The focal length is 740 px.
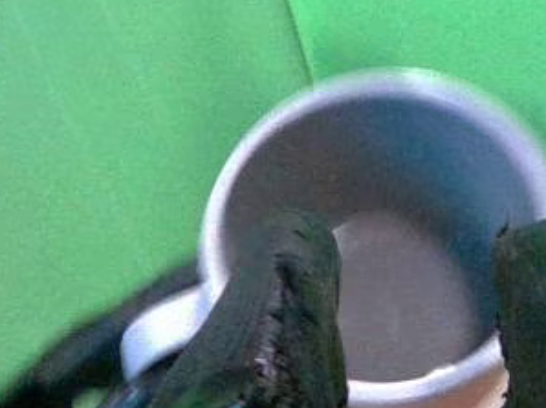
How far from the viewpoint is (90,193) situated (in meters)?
0.586

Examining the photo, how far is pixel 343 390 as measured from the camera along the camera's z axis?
75 millimetres

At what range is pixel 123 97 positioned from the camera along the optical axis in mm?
580

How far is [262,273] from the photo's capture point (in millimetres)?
79

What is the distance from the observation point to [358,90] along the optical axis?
160 millimetres

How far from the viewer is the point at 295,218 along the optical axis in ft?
0.315

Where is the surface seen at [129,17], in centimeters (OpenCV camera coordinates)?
(-10.7, -14.1, 57.0)

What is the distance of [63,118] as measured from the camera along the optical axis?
571 millimetres

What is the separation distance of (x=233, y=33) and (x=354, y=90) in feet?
1.471

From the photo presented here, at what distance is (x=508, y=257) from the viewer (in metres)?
0.088

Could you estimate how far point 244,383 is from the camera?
0.065 m

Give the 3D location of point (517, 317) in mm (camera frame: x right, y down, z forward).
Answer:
(27, 13, 80)

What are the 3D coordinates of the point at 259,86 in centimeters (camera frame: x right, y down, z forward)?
(-1.0, -9.5, 60.5)
